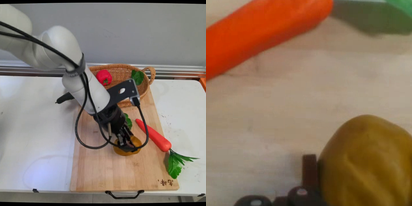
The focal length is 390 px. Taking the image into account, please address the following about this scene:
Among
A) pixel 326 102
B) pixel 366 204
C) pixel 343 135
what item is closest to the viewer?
pixel 366 204

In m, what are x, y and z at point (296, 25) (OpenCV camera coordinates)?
(-0.009, -0.056, 0.284)

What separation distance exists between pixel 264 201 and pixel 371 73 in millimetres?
196

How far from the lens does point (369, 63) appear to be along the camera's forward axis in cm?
31.4

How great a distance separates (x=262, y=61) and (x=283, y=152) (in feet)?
0.237

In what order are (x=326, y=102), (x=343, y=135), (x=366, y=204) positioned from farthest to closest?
(x=326, y=102) > (x=343, y=135) > (x=366, y=204)

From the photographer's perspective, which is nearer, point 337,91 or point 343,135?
point 343,135

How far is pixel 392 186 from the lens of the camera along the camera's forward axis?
0.165 meters

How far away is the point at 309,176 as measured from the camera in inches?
6.61

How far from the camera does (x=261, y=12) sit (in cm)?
27.5

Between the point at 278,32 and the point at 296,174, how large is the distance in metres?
0.102

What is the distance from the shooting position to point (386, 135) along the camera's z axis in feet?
0.597

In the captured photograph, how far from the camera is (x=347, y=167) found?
6.72 inches

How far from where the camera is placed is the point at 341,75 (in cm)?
30.7

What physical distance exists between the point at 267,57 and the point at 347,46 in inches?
2.56

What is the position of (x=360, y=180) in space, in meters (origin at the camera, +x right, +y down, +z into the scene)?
(0.022, 0.033, 0.166)

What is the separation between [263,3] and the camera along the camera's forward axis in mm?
277

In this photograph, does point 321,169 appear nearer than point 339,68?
Yes

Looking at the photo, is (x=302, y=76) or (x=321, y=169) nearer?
(x=321, y=169)

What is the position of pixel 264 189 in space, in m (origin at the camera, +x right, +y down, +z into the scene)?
(-0.030, 0.060, 0.271)

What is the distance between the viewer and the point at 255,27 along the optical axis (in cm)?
27.3

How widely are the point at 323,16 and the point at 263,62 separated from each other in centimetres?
5.7

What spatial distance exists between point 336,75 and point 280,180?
0.092 m
